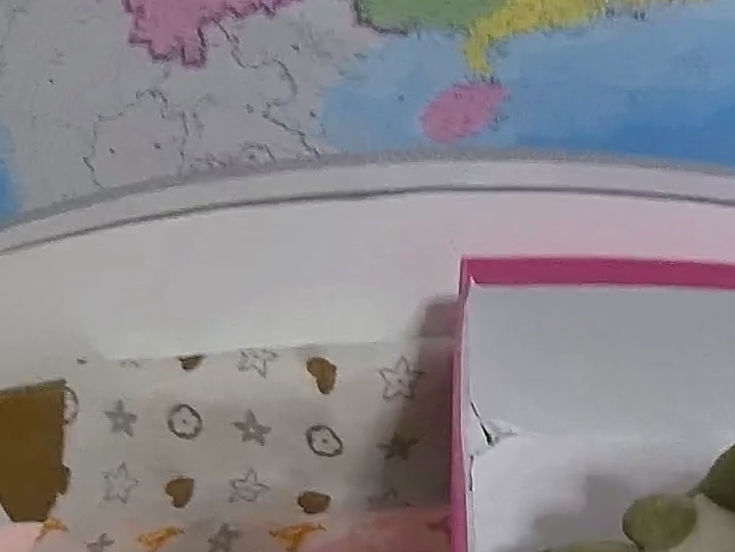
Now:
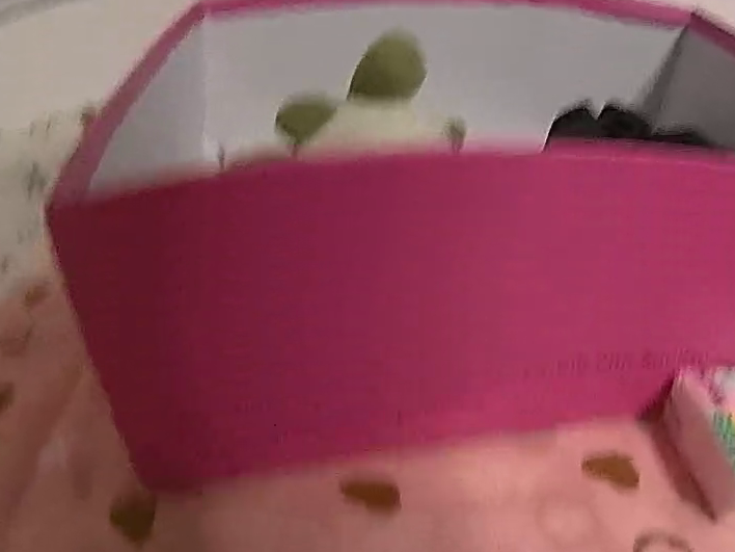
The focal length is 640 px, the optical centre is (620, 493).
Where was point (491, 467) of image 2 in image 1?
out of view
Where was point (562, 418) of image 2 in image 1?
out of view
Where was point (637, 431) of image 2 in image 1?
out of view
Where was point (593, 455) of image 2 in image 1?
out of view
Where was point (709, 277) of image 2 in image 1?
out of view
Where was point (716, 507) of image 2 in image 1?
out of view
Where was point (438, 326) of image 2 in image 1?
out of view
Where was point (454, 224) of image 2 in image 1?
out of view
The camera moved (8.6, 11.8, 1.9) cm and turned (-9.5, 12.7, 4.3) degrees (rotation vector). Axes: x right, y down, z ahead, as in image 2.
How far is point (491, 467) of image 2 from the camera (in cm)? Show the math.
Same point in image 1: out of view, so can't triangulate
Depth ≈ 20.6 cm
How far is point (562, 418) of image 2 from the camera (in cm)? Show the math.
Same point in image 1: out of view, so can't triangulate
Depth ≈ 21.9 cm
